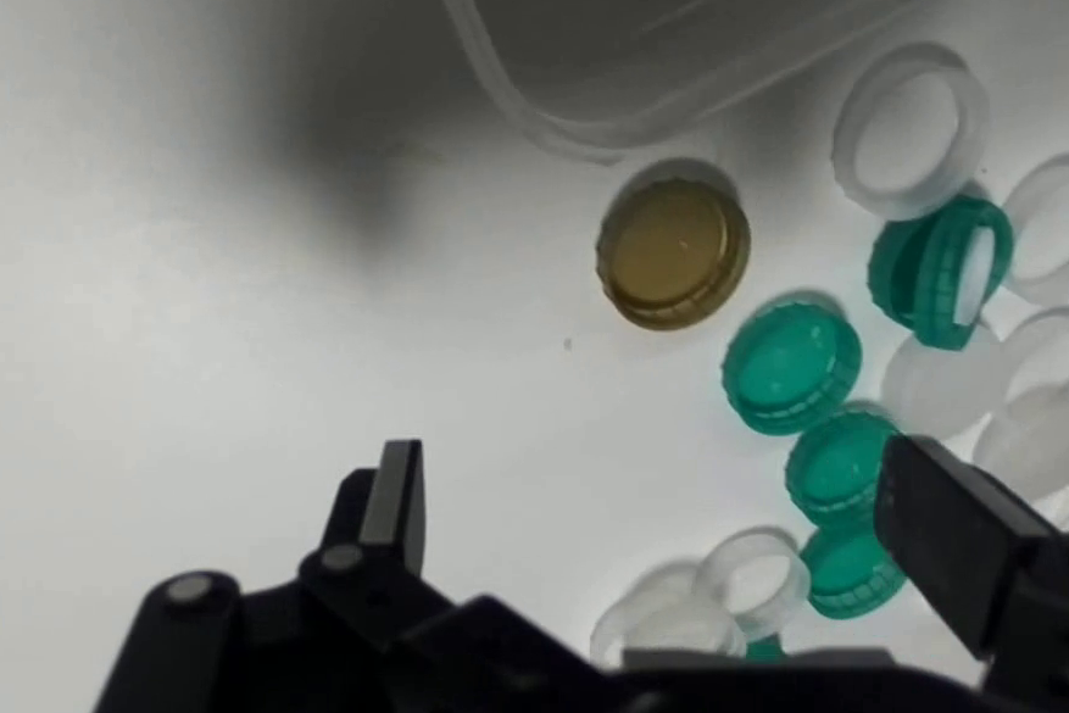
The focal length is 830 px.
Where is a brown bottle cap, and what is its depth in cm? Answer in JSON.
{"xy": [673, 252], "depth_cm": 22.3}
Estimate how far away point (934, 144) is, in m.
0.227
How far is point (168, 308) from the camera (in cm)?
20.0
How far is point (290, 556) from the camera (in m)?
0.240
